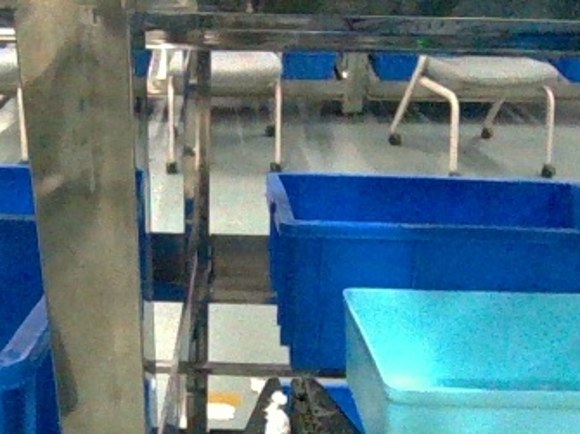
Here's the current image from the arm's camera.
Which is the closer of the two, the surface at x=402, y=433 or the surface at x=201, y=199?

the surface at x=402, y=433

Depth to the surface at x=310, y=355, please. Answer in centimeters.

79.6 centimeters

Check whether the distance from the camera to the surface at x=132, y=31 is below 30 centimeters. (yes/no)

yes

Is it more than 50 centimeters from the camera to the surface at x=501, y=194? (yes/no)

yes

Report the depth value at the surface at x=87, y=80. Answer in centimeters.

22.2 centimeters

